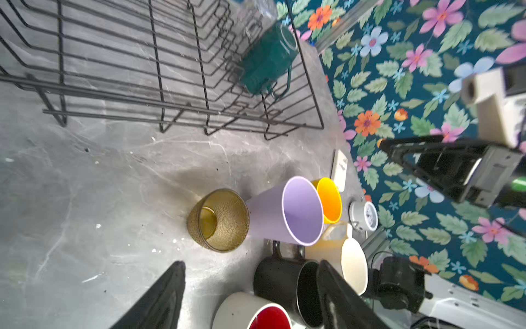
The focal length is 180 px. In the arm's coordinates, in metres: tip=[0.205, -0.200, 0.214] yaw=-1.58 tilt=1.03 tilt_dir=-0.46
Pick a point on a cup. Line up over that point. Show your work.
Cup: at (294, 224)
Spot straight below the gripper: (159, 261)
Error right in the image ~ 0.174 m
Error up in the image ~ 0.048 m
Image right, in the arm's axes = (cos(yaw), sin(yaw)) = (cos(-1.58), sin(-1.58)) = (-0.009, -1.000)
Image up, in the arm's axes = (-sin(yaw), cos(yaw)) = (1.000, -0.009)
Move = error right * image right + error up * image up = 0.174 * (-0.009, -1.000) + 0.048 * (1.000, -0.009) = (0.046, -0.174) m
New position = tip + move = (0.205, -0.200) + (0.046, -0.174) = (0.251, -0.374) m
Distance to move = sqrt(0.046**2 + (-0.174)**2) = 0.180 m
Lined up before the move (within 0.02 m)? 0.180 >= 0.02, so no
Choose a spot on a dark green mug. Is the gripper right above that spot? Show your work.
Dark green mug: at (267, 61)
Spot straight below the gripper: (159, 261)
Error right in the image ~ 0.104 m
Error up in the image ~ 0.317 m
Image right, in the arm's axes = (cos(yaw), sin(yaw)) = (cos(-1.58), sin(-1.58)) = (-0.009, -1.000)
Image up, in the arm's axes = (-sin(yaw), cos(yaw)) = (1.000, -0.009)
Move = error right * image right + error up * image up = 0.104 * (-0.009, -1.000) + 0.317 * (1.000, -0.009) = (0.316, -0.107) m
New position = tip + move = (0.205, -0.200) + (0.316, -0.107) = (0.521, -0.307) m
Distance to move = sqrt(0.316**2 + (-0.107)**2) = 0.334 m
Lined up (within 0.02 m)? 0.334 >= 0.02, so no
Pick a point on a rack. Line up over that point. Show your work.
Rack: at (139, 61)
Spot straight below the gripper: (159, 261)
Error right in the image ~ -0.085 m
Error up in the image ~ 0.277 m
Image right, in the arm's axes = (cos(yaw), sin(yaw)) = (cos(-1.58), sin(-1.58)) = (-0.009, -1.000)
Image up, in the arm's axes = (-sin(yaw), cos(yaw)) = (1.000, -0.009)
Move = error right * image right + error up * image up = -0.085 * (-0.009, -1.000) + 0.277 * (1.000, -0.009) = (0.278, 0.083) m
New position = tip + move = (0.205, -0.200) + (0.278, 0.083) = (0.483, -0.117) m
Distance to move = sqrt(0.278**2 + 0.083**2) = 0.290 m
Lined up before the move (within 0.02 m)? 0.290 >= 0.02, so no
